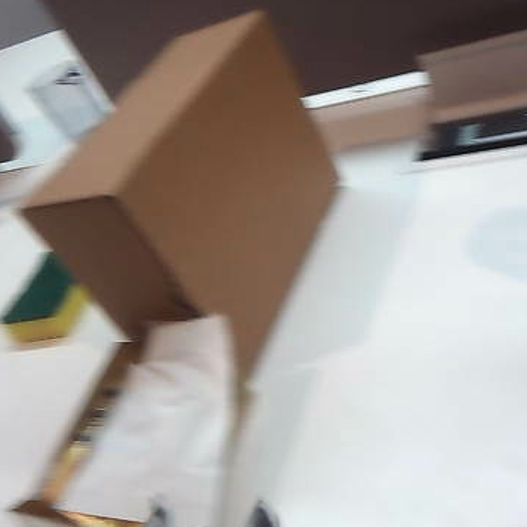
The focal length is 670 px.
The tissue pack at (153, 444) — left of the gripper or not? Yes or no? Yes
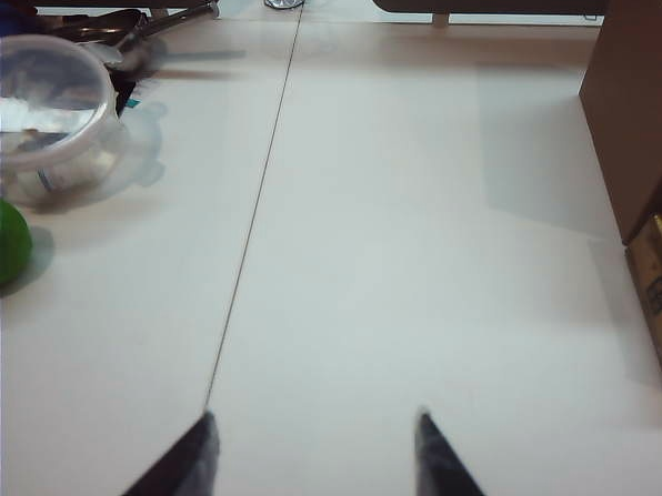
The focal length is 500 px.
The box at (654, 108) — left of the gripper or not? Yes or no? No
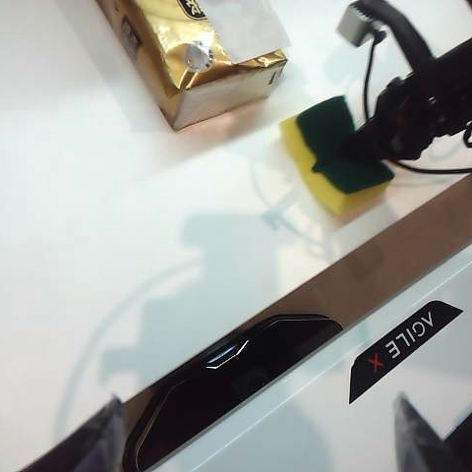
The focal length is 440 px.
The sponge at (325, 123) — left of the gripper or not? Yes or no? No
